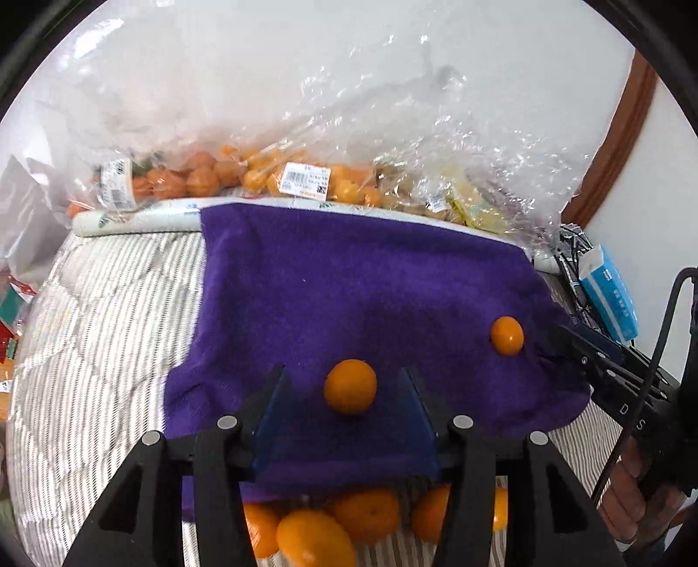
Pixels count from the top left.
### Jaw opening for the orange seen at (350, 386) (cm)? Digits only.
3.1

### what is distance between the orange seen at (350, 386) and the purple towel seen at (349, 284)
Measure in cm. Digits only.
10.1

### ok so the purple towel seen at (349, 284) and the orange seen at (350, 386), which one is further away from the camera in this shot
purple towel

